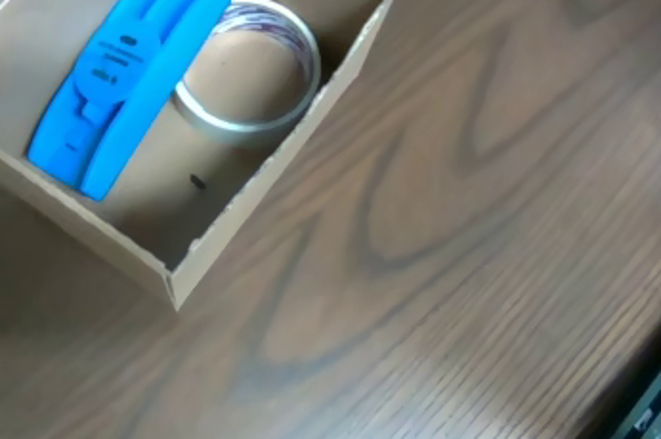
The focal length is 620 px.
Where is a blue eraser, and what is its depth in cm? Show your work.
Position in the image: (132, 63)
Opposite edges: (89, 44), (169, 96)
Size in the image = √((169 - 89)² + (96 - 44)²) = 95 px
Physical size ≈ 5.1 cm
Distance from the camera = focal length · physical size / size in the image = 620 · 5.1 / 95 = 33.3 cm
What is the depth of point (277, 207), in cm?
37.5
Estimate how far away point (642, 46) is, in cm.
42.4
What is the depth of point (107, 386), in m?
0.345
